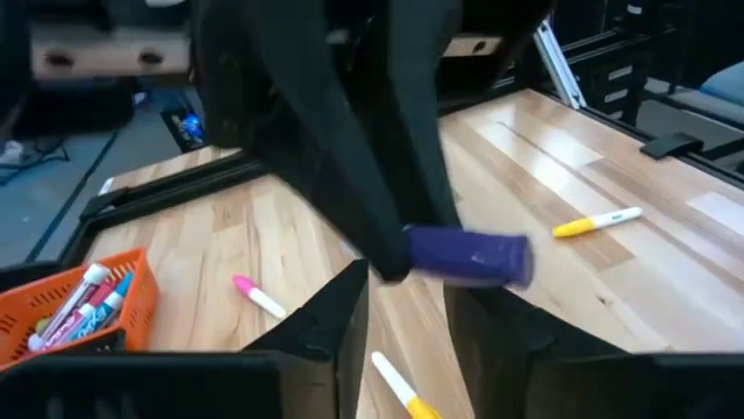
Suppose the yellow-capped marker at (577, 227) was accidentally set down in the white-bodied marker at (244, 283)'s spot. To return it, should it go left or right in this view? right
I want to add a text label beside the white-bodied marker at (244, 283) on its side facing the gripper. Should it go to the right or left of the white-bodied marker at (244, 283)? right
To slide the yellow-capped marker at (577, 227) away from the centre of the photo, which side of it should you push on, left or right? left
